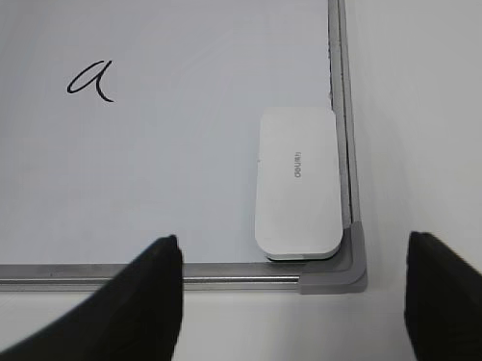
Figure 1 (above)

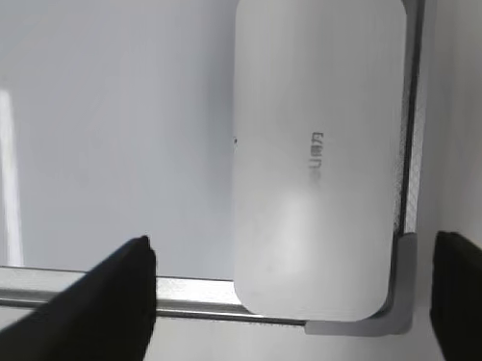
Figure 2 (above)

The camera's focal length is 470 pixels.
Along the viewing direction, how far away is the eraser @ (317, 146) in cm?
17.8
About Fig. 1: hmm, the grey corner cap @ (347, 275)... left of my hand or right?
right
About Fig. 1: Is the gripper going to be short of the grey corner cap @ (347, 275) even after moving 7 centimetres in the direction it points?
Yep.
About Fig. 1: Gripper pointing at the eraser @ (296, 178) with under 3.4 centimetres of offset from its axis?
Nope.
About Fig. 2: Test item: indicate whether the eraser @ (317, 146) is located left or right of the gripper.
right
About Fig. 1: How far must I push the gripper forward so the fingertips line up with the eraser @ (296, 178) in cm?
21.1
